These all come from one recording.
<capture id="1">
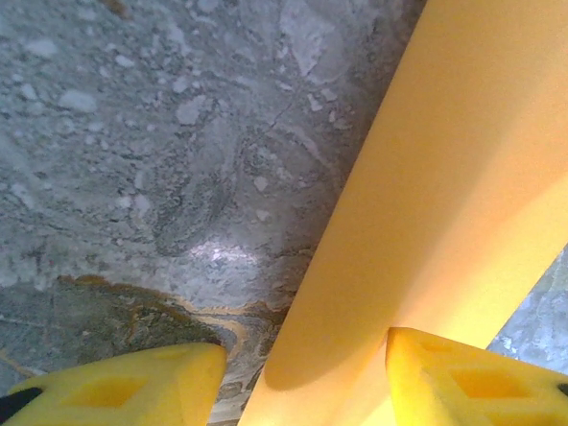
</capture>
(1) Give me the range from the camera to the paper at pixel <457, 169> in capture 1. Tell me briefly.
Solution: Approximately 0.071 m.
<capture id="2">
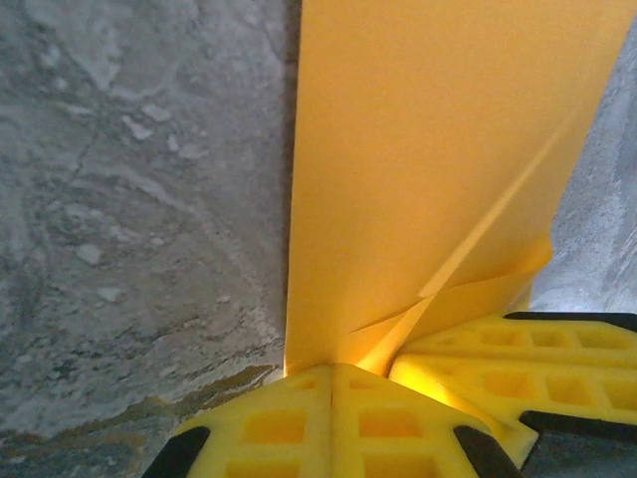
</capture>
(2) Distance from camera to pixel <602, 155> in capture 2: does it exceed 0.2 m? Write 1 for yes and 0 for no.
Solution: 0
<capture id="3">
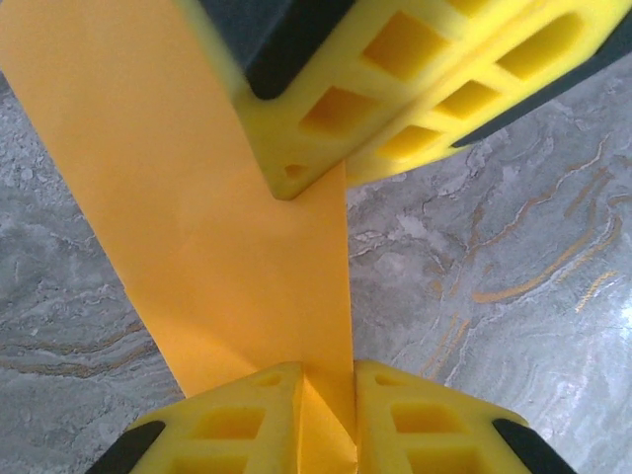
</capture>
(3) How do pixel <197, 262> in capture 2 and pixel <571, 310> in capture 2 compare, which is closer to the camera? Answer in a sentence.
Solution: The closer one is pixel <197, 262> in capture 2.
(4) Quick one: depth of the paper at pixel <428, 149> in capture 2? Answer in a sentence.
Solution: The paper at pixel <428, 149> in capture 2 sits about 0.077 m away.
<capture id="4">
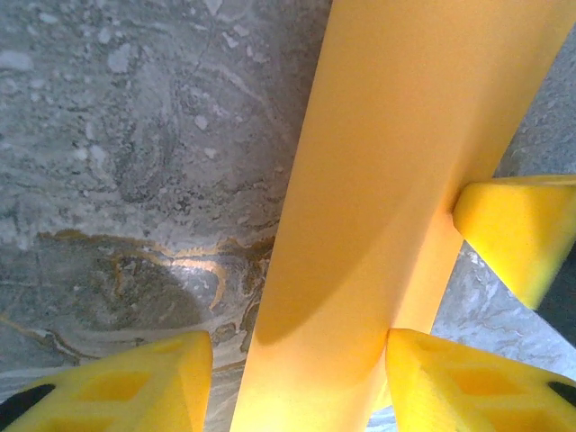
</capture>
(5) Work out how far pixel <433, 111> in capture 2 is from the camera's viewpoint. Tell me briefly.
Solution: About 0.073 m.
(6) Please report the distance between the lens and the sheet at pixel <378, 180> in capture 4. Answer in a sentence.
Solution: I'd estimate 0.080 m.
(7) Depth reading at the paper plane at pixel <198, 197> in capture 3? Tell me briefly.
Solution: Close to 0.110 m.
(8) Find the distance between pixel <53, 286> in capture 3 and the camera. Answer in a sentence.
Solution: I'd say 0.114 m.
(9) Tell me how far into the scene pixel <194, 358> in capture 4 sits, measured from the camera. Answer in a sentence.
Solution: I'd estimate 0.080 m.
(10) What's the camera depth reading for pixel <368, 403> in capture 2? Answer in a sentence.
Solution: I'd say 0.070 m.
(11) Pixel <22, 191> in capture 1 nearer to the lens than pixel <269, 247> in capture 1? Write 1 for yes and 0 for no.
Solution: 1
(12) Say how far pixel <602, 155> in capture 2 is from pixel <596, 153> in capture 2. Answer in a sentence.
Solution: The distance is about 0.005 m.
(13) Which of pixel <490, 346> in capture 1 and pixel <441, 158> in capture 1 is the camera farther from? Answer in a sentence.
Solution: That's pixel <490, 346> in capture 1.
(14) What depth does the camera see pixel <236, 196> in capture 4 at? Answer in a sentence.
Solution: I'd say 0.085 m.
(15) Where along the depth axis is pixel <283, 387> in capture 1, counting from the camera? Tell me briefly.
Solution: 0.097 m from the camera.
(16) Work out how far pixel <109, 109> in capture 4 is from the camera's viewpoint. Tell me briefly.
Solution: Somewhere near 0.066 m.
